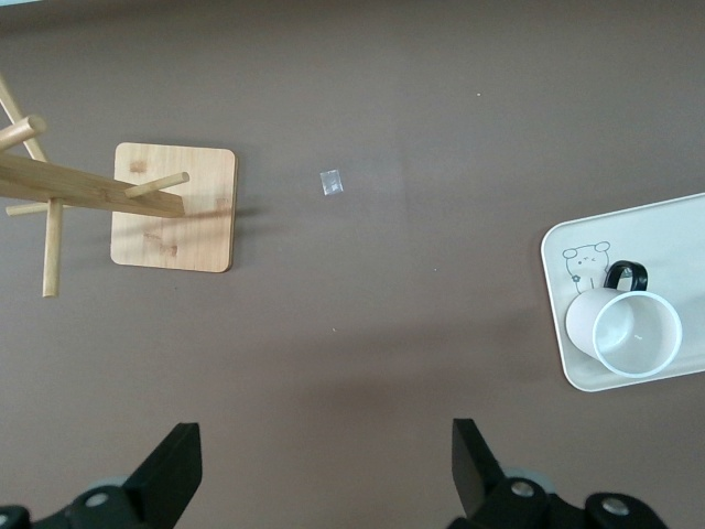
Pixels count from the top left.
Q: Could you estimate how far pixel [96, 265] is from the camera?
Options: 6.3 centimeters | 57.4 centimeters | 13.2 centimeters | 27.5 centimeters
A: 57.4 centimeters
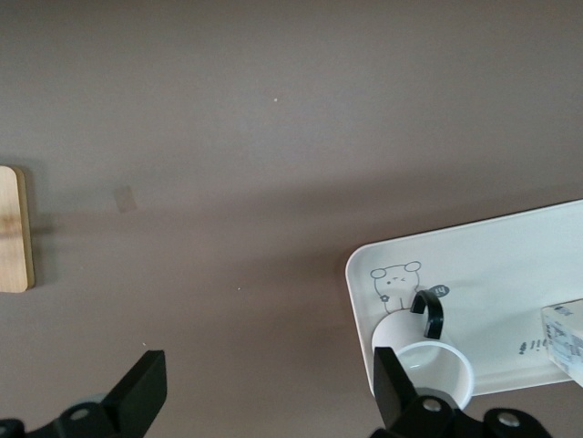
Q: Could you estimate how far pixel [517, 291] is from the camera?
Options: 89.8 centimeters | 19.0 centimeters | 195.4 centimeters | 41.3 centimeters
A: 41.3 centimeters
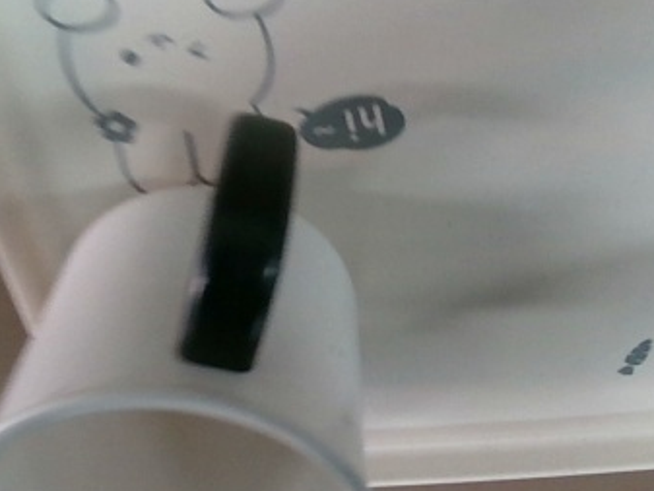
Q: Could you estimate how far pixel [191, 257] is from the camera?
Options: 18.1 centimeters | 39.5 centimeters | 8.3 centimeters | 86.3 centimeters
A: 18.1 centimeters
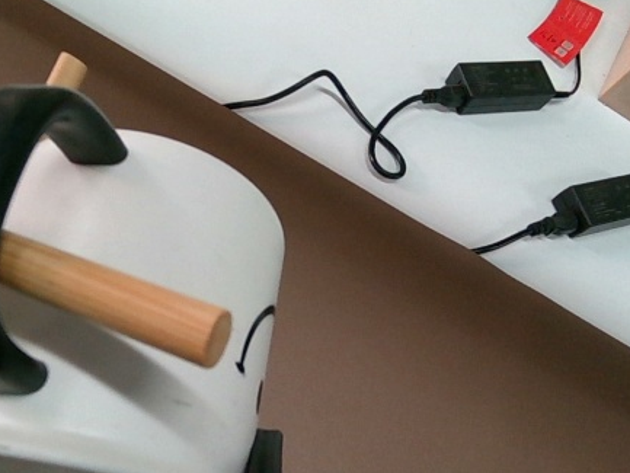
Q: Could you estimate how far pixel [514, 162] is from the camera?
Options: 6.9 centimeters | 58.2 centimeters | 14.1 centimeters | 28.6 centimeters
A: 58.2 centimeters
